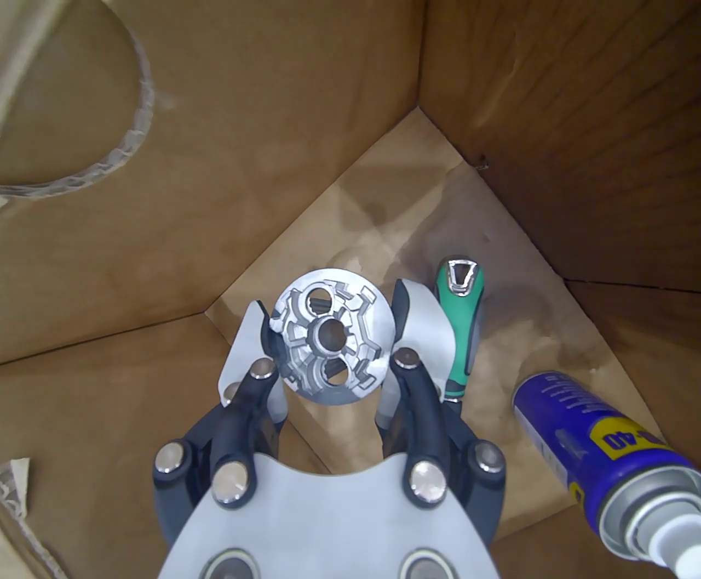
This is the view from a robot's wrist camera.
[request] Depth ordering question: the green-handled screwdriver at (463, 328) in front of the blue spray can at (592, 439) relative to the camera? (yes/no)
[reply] no
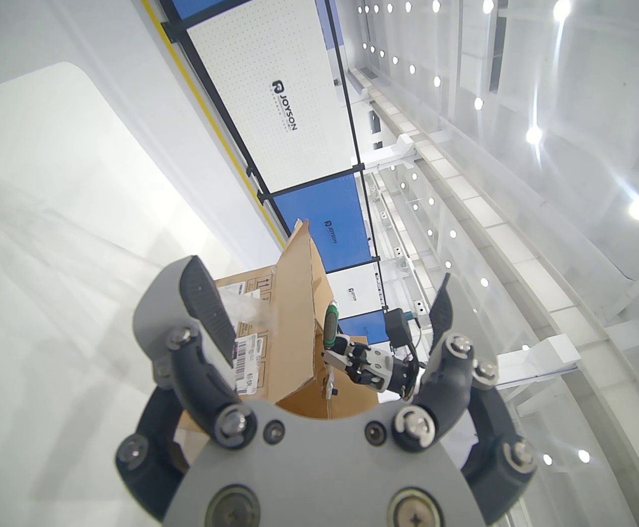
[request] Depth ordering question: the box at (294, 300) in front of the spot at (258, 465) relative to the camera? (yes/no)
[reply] no
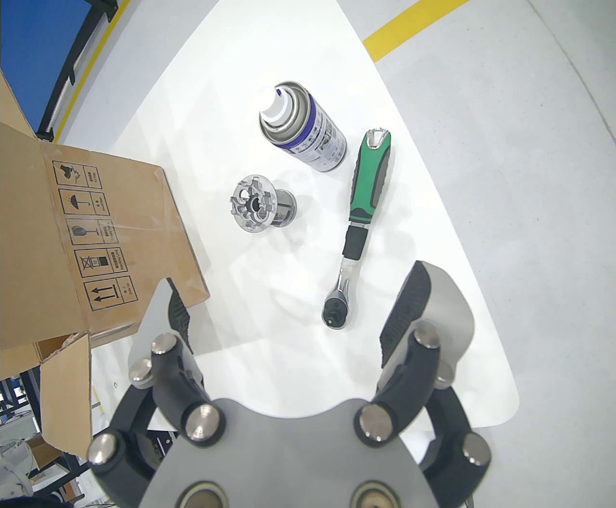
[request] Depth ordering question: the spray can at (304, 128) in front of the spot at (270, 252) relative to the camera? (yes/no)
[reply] yes
